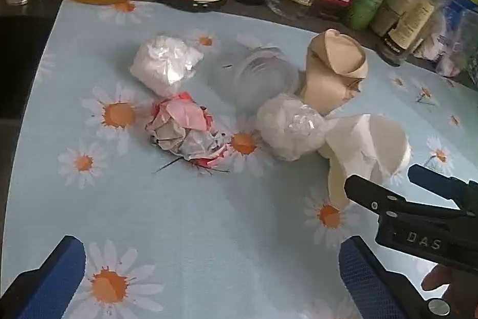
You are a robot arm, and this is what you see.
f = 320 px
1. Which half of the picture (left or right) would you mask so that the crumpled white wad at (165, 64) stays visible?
right
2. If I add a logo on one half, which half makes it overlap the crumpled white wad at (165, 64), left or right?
left
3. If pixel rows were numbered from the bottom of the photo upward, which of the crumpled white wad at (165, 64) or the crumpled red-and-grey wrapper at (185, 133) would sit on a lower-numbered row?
the crumpled red-and-grey wrapper
